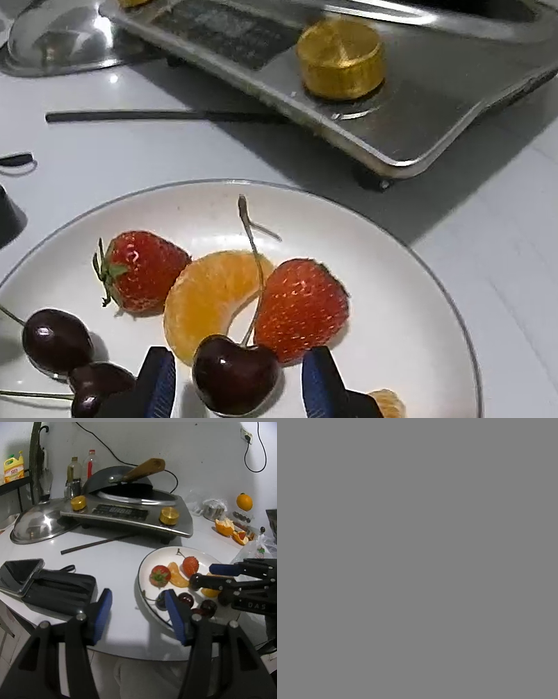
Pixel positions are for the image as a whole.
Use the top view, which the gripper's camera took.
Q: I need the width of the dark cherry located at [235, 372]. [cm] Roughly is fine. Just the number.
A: 3
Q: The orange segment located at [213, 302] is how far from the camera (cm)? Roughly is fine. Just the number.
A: 16
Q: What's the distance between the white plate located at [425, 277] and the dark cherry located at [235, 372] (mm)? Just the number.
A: 80
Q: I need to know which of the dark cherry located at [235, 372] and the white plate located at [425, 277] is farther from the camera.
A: white plate
